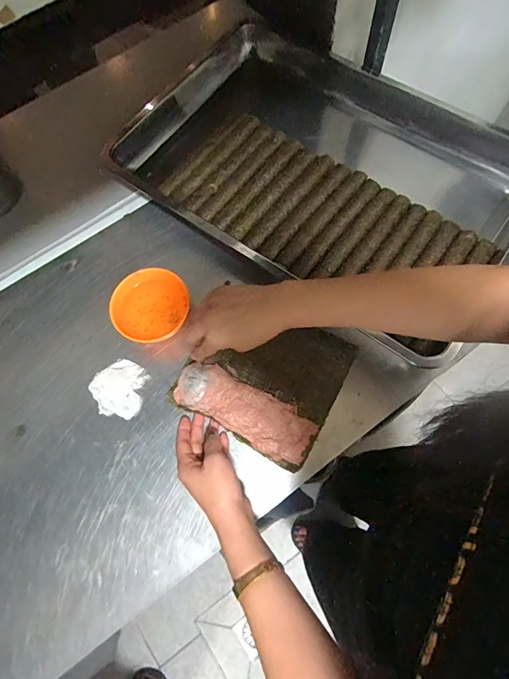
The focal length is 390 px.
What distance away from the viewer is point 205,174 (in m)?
0.603

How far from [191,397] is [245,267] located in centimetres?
20.0

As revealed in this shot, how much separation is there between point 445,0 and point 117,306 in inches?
54.31

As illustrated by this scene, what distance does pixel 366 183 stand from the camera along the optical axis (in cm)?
57.8

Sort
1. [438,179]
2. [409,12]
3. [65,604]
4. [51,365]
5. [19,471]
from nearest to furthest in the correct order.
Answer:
[65,604]
[19,471]
[51,365]
[438,179]
[409,12]

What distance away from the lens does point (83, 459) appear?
499 millimetres

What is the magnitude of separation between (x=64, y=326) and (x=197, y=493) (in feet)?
1.055

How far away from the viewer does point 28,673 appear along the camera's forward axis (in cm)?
42.4

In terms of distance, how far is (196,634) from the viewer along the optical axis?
3.711 feet

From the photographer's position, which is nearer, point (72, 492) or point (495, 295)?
point (495, 295)

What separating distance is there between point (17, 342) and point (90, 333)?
0.105 m

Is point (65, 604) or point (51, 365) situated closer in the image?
point (65, 604)

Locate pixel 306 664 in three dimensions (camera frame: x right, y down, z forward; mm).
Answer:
(38, 238, 285)

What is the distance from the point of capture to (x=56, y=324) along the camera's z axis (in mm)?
566

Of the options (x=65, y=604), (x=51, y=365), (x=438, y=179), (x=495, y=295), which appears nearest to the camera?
(x=495, y=295)

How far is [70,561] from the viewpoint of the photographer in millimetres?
457

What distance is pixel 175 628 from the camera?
3.713 feet

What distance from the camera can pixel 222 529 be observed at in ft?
1.246

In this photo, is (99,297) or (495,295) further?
(99,297)

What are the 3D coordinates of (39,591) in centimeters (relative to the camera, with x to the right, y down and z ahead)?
(-24.7, 29.0, 44.8)

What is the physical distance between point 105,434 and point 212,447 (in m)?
0.165

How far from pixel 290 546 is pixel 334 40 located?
125.5cm

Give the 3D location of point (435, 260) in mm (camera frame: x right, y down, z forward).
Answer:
(247, -108, 532)
